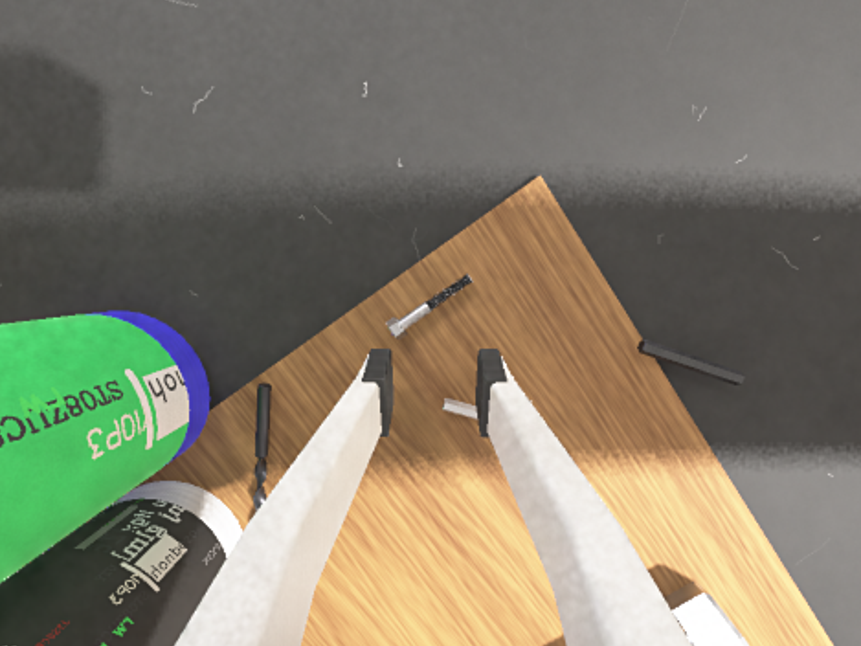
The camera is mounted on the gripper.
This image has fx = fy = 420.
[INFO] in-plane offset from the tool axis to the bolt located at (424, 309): 0.004 m left and 0.023 m up
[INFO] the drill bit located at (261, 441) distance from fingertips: 0.080 m
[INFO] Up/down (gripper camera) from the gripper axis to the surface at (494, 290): up
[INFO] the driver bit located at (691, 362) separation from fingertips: 0.104 m
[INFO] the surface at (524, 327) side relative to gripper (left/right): right
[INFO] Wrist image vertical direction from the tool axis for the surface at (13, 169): up
